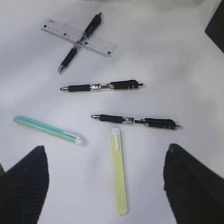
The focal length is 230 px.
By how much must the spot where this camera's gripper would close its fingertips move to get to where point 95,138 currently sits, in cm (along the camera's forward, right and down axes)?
(26.1, -2.3, 2.3)

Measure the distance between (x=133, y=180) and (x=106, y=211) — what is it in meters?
0.06

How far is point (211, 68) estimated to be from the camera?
0.41 meters

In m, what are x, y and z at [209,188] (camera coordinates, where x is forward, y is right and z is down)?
(0.079, 0.033, 0.026)

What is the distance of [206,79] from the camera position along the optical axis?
0.40 m

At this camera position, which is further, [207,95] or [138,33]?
[138,33]

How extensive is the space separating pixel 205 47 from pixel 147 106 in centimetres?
15.5

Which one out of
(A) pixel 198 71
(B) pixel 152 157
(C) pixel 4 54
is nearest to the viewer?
(B) pixel 152 157

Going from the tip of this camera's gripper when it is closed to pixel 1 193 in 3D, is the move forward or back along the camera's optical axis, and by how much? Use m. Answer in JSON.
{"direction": "back", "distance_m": 0.047}

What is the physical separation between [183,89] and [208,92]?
41 mm

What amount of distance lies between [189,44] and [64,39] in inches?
9.27

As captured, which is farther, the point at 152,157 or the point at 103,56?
the point at 103,56

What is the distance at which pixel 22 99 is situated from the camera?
411mm

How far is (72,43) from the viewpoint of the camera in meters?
0.44

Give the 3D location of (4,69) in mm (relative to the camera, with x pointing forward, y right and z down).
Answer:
(431, -206, -81)

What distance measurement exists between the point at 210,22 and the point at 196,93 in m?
0.13

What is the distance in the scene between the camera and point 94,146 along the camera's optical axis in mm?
379

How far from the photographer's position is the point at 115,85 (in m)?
0.40

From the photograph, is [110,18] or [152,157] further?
[110,18]

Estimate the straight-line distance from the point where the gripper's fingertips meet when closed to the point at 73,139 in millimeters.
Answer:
258

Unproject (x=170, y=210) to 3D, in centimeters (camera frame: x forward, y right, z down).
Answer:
(34.8, 8.5, 14.5)

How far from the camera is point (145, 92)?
15.75 inches

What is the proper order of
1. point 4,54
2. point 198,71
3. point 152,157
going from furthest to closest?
point 4,54 → point 198,71 → point 152,157

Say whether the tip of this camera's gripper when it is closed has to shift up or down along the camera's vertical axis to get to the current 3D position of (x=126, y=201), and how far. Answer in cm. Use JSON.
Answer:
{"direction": "down", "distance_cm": 11.3}

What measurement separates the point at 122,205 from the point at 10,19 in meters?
0.41

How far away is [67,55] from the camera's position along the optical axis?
1.375 feet

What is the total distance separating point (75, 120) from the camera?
393mm
